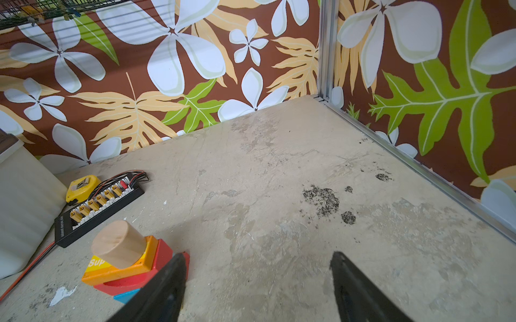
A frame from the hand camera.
After exchanging the two side halves of this picture, would the left half contain the part of the black connector board at [67, 235]?
No.
Would a gripper nudging the orange block at [101, 273] straight to the image's vertical midline push it right or left?
Right.
